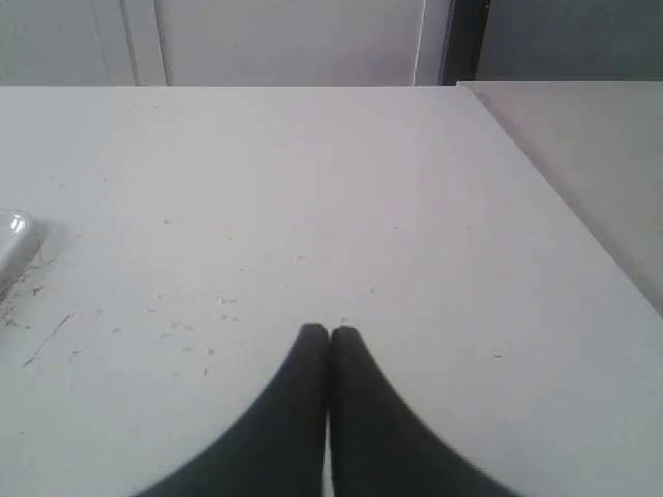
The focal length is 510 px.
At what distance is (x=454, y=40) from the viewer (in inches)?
23.28

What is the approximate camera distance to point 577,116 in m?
0.465

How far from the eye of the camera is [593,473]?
0.613 ft

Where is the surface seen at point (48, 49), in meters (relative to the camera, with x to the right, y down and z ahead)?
(-0.320, -0.201, 0.584)

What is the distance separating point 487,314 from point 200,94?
36.7 centimetres

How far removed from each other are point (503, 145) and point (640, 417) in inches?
9.71

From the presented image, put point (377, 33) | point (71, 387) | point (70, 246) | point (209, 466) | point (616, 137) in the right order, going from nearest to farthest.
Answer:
point (209, 466)
point (71, 387)
point (70, 246)
point (616, 137)
point (377, 33)

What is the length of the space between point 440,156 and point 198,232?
0.628 ft

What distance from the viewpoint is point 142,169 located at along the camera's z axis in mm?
383

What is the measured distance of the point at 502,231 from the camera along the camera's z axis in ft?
1.027

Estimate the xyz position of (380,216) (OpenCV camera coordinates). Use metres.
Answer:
(0.033, -0.006, 0.326)

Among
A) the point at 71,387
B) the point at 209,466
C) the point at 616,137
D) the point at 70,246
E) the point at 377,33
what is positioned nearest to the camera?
the point at 209,466

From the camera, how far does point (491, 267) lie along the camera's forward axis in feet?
0.936

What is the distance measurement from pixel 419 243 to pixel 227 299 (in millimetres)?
116

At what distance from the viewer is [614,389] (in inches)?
8.59

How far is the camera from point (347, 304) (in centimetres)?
26.2

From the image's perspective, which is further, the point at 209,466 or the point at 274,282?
the point at 274,282

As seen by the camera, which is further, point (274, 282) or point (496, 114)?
point (496, 114)

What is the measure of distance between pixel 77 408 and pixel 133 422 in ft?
0.087

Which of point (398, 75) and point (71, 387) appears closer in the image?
point (71, 387)

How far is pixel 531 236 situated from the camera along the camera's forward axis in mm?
308

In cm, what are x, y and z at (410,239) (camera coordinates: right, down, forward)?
(4.9, 0.8, 30.6)

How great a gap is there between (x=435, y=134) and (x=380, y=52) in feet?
0.727
